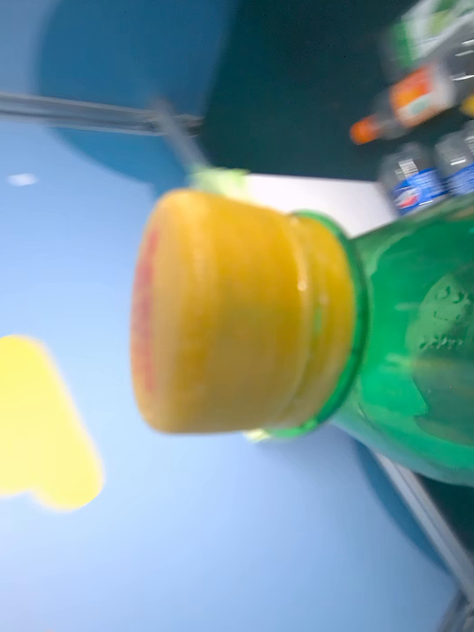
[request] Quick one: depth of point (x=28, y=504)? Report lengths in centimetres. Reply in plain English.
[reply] 34.6 cm from the camera.
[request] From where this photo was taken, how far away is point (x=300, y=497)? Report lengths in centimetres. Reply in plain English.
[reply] Maybe 47.4 cm.
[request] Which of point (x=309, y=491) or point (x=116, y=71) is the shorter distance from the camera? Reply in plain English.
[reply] Point (x=309, y=491), it seems.
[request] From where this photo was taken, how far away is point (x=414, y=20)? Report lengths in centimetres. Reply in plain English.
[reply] The depth is 42.9 cm.
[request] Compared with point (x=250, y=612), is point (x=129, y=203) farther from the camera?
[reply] Yes
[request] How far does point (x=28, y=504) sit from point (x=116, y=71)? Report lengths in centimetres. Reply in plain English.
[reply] They're about 79.8 cm apart.
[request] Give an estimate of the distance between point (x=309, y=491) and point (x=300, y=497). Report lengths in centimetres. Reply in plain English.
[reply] Just about 1.9 cm.
